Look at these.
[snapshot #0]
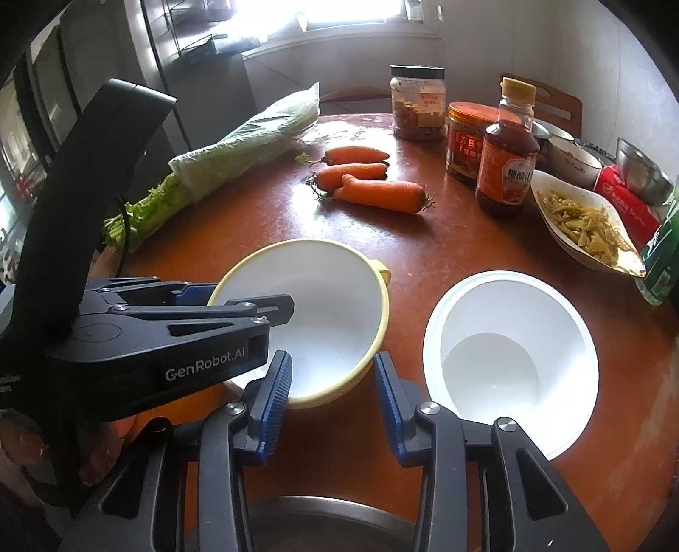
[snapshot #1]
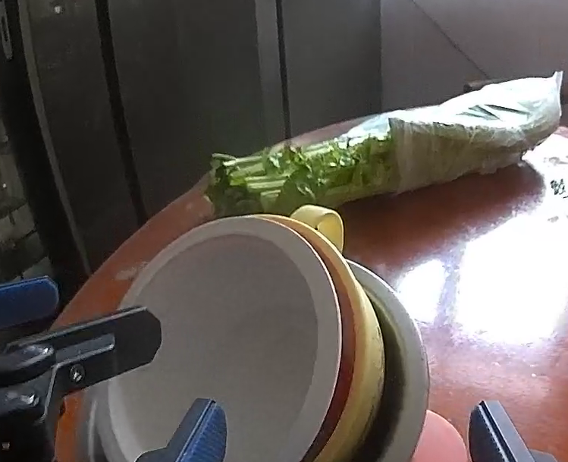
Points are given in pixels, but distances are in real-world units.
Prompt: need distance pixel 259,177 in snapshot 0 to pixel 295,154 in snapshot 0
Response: Pixel 259,177 in snapshot 0 and pixel 295,154 in snapshot 0 sit about 0.085 meters from each other.

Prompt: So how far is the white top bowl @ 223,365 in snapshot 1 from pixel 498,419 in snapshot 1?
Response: The real-world distance between the white top bowl @ 223,365 in snapshot 1 and pixel 498,419 in snapshot 1 is approximately 0.105 meters.

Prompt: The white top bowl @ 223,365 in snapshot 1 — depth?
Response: The distance from the camera to the white top bowl @ 223,365 in snapshot 1 is 0.169 meters.

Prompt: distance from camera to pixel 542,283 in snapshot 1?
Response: Looking through the camera, pixel 542,283 in snapshot 1 is about 0.306 meters away.

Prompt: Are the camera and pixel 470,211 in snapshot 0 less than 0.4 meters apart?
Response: Yes.

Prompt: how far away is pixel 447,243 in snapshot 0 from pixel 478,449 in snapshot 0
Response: Between pixel 478,449 in snapshot 0 and pixel 447,243 in snapshot 0, the distance is 0.197 meters.

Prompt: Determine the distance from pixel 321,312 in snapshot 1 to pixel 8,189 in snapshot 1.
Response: The estimated distance from pixel 8,189 in snapshot 1 to pixel 321,312 in snapshot 1 is 1.734 meters.

